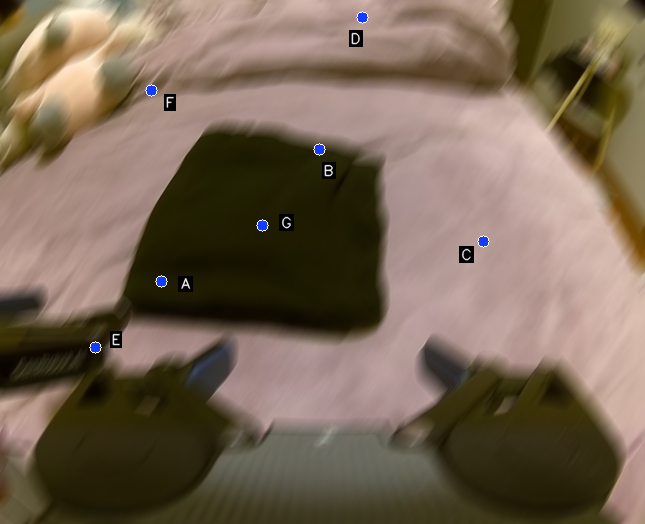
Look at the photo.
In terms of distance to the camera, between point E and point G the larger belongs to point G.
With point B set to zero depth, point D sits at 18.5cm.
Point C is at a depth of 28.4cm.
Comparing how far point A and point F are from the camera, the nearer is point A.
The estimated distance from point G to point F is 62.9cm.
